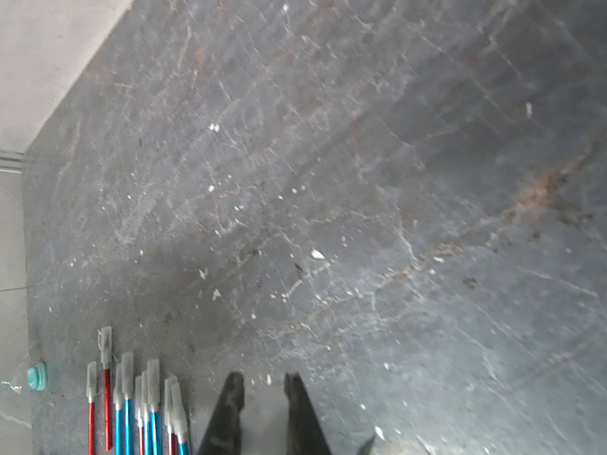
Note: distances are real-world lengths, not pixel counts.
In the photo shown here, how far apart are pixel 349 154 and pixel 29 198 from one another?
70.6 centimetres

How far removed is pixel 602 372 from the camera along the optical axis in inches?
6.08

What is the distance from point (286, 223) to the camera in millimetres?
241

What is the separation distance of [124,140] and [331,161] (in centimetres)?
30.0

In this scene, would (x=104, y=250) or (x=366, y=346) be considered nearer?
(x=366, y=346)

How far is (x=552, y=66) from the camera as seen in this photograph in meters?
0.158

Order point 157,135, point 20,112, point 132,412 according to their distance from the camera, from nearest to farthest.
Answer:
point 157,135 → point 132,412 → point 20,112

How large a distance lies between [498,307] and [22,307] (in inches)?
34.39

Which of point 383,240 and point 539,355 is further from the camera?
point 383,240

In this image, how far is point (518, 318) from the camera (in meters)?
0.168

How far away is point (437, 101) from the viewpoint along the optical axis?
0.602 feet

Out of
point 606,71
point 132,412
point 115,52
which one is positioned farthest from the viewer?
point 115,52

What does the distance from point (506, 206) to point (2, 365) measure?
0.892 m

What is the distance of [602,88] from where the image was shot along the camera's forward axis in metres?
0.150

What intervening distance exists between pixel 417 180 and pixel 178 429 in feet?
0.970

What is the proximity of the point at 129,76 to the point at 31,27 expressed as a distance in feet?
0.589

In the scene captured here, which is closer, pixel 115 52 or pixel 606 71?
pixel 606 71

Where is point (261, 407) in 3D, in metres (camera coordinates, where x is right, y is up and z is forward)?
(-0.012, -0.046, 0.091)

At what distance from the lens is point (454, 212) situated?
0.594ft

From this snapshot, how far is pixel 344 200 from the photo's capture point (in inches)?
8.48

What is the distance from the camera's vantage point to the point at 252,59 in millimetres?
257

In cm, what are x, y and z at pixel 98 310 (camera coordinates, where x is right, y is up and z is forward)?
(-28.2, -10.5, 41.3)

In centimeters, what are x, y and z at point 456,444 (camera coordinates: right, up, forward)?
(7.8, -10.5, 18.4)
